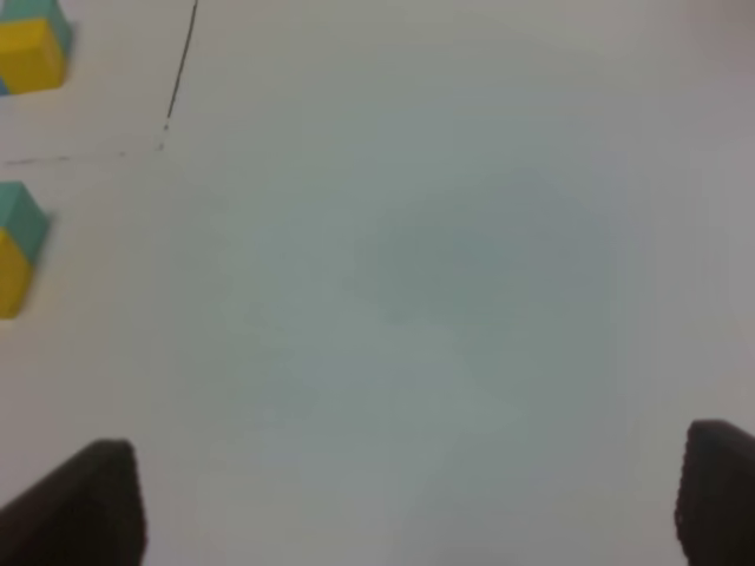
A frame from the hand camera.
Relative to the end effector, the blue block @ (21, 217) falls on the left.
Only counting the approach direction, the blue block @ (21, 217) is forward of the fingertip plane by 33.9 cm.
